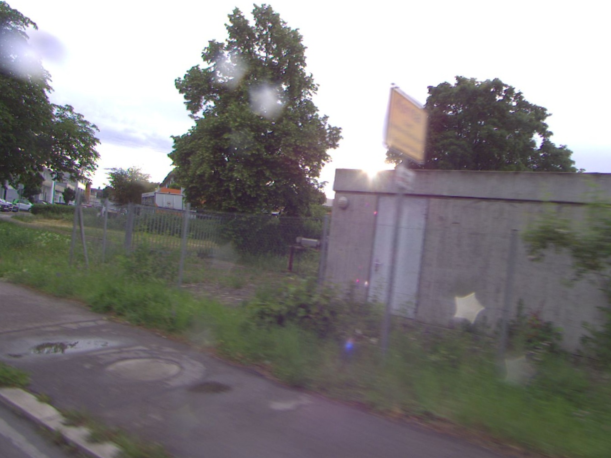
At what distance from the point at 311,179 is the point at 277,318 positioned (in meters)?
17.3

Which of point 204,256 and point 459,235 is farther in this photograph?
point 204,256

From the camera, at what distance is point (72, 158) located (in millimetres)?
29818

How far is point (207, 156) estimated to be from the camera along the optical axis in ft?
67.6

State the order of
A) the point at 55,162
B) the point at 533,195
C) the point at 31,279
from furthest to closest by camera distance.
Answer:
the point at 55,162 → the point at 31,279 → the point at 533,195

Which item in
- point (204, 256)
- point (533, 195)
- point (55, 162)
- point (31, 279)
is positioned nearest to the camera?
point (533, 195)

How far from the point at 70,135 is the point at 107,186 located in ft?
109

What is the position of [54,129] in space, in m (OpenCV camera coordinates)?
(-13.06, -4.98, 25.88)

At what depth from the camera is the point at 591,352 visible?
23.3ft

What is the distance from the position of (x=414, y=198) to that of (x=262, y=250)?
44.4 ft

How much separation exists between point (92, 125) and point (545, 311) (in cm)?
2645

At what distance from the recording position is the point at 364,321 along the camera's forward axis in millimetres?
6040

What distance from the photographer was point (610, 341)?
7.04 m

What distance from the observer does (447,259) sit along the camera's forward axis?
8.99 metres

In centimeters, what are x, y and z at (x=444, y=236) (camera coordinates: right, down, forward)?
(287, 14, 904)

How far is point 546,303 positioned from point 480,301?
120 centimetres

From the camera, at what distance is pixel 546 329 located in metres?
7.65

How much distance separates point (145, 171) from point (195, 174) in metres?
39.6

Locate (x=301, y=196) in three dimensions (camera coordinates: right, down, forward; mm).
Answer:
(-154, -1513, 22502)

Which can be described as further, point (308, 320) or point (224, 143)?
point (224, 143)

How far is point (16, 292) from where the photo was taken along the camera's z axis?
7918mm

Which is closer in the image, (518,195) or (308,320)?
(308,320)

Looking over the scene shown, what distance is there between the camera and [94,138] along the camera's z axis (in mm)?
27671
